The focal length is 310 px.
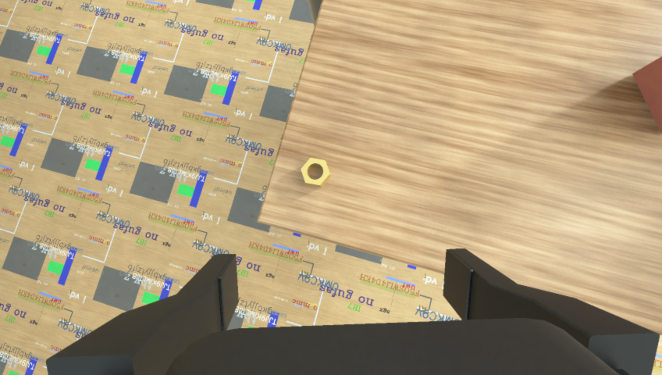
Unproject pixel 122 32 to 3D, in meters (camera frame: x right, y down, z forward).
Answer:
(-0.735, -0.547, 1.093)

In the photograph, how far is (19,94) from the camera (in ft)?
3.610

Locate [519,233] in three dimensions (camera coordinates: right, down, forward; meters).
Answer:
(0.134, 0.032, 0.220)

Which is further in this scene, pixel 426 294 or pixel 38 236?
pixel 38 236

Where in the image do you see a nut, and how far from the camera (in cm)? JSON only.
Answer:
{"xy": [310, 166], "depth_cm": 23.5}

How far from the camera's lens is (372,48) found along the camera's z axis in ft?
0.823

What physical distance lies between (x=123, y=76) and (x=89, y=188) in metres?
0.399

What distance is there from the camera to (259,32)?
1.037 metres

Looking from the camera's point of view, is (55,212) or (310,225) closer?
(310,225)

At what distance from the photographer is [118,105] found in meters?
1.053

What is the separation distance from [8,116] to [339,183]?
1.447 m

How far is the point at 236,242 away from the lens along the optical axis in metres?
0.944

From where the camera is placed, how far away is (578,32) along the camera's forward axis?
0.235 meters

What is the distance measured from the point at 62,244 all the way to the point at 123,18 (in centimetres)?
80.1

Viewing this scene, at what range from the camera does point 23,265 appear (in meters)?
1.005

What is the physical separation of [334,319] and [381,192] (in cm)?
75.0

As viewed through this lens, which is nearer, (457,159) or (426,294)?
(457,159)

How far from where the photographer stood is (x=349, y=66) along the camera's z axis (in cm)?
25.1
